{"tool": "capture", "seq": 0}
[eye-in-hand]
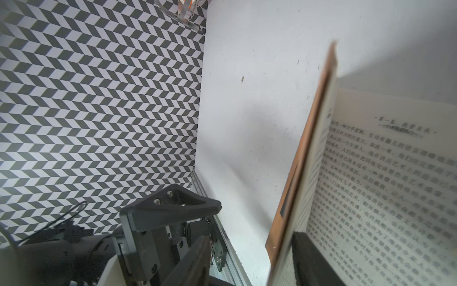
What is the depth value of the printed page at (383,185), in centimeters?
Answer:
about 11.9 centimeters
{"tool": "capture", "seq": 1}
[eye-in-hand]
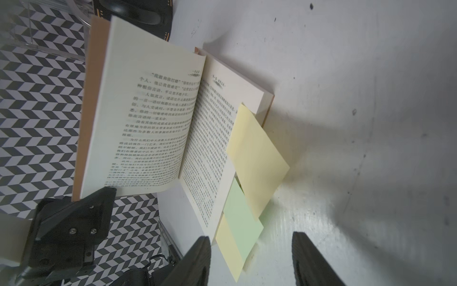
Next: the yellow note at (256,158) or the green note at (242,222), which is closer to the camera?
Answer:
the yellow note
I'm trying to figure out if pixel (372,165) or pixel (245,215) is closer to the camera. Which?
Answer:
pixel (372,165)
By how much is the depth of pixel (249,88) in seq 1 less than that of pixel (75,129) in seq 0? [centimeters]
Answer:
36.3 centimeters
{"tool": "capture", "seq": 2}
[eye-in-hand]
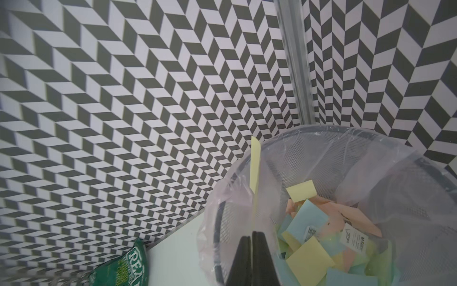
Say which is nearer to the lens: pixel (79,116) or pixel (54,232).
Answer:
pixel (79,116)
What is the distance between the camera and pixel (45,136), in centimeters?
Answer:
about 26.6 centimeters
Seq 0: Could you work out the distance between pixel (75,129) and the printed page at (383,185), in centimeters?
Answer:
about 72.1 centimeters
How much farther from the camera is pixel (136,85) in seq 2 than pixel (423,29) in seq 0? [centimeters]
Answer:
16.7 centimeters
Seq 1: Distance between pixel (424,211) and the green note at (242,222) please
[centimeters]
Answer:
about 13.0 centimeters
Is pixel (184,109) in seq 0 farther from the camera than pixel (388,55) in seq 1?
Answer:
yep
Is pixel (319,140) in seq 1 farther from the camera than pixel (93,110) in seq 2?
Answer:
nope
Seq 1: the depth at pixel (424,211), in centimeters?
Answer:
about 6.8 centimeters
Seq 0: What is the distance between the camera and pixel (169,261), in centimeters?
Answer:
about 7.2 centimeters
